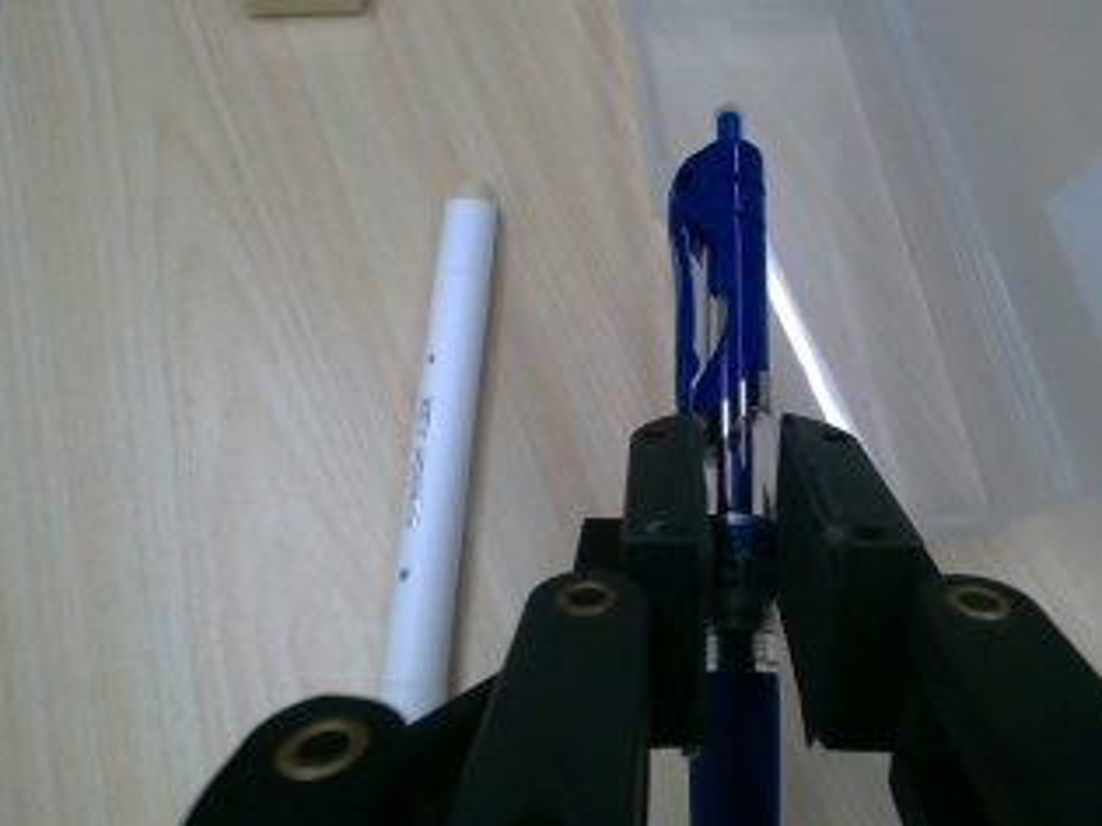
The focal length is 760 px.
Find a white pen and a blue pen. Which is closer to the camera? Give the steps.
White pen: pixel (442, 421), depth ≈ 16.1 cm
Blue pen: pixel (722, 278), depth ≈ 10.8 cm
Compare the depths: 10.8 < 16.1
Closer: blue pen
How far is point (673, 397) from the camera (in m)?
0.181
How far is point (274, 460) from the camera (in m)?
0.166
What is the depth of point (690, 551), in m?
0.072
